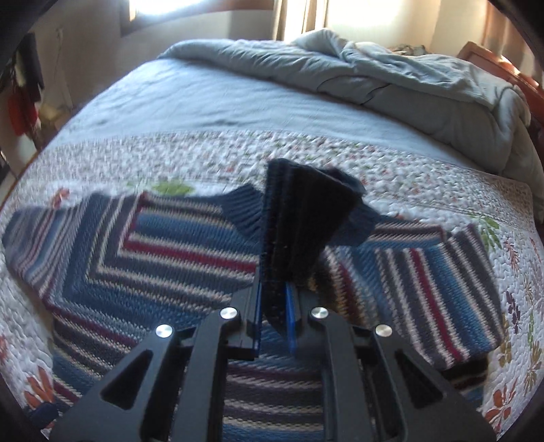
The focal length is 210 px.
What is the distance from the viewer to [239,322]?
0.08m

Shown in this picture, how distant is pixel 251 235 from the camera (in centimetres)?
21.7

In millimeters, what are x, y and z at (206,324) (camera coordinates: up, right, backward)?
(-40, -26, -73)

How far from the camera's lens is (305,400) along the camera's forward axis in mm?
116

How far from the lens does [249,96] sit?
498 millimetres

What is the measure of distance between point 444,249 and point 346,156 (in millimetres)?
218

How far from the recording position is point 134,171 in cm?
28.9

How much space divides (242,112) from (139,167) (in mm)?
264

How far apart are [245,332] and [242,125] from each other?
400 millimetres

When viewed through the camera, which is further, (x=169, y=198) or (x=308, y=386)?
(x=169, y=198)

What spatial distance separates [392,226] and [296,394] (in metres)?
0.21

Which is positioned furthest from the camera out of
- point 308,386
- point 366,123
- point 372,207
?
point 366,123

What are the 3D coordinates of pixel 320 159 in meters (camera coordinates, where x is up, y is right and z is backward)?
(0.102, 0.074, -0.317)

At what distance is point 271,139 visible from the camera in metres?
0.35

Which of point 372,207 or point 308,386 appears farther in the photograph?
point 372,207

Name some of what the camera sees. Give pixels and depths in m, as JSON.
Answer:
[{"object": "sweater", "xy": [190, 252], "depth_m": 0.197}, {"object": "duvet", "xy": [391, 78], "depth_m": 0.392}]

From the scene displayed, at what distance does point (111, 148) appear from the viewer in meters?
0.34

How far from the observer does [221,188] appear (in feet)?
0.88
